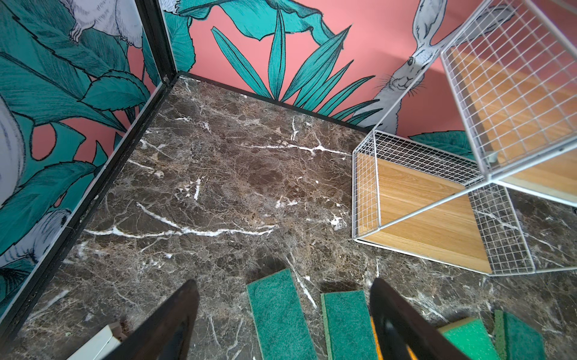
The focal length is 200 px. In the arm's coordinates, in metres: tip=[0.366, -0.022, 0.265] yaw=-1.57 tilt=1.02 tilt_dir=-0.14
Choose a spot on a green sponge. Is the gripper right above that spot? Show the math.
Green sponge: pixel (285, 341)
Spot straight below the gripper: (242, 299)
Error right in the picture ~ 0.062 m
Error up in the picture ~ -0.048 m
Picture right, in the arm's axes = (cos(yaw), sin(yaw)) = (cos(-1.57), sin(-1.57)) = (0.001, -1.000)
Picture up, in the arm's axes = (-sin(yaw), cos(yaw)) = (1.000, 0.001)
Move = error right * picture right + error up * picture up = 0.062 * (0.001, -1.000) + (-0.048) * (1.000, 0.001) = (-0.048, -0.062) m
Target = tip + move = (0.366, -0.022) + (-0.048, -0.062) = (0.318, -0.084) m
Distance to move = sqrt((-0.048)**2 + (-0.062)**2) = 0.078 m
Lined up (within 0.02 m)? 0.078 >= 0.02, so no
